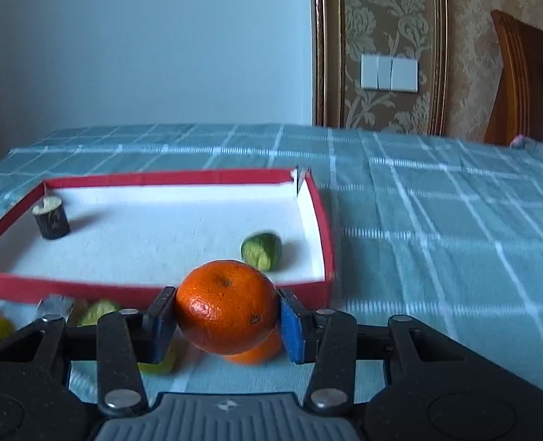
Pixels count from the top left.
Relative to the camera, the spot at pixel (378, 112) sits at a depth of 0.891 meters.
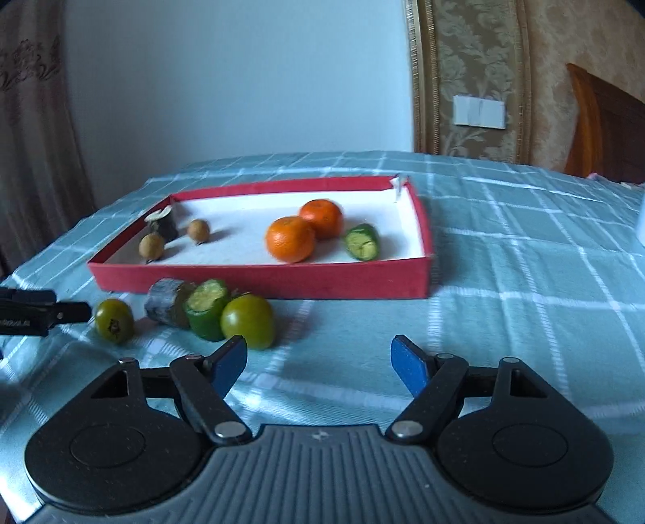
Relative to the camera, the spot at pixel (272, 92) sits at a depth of 0.795 meters.
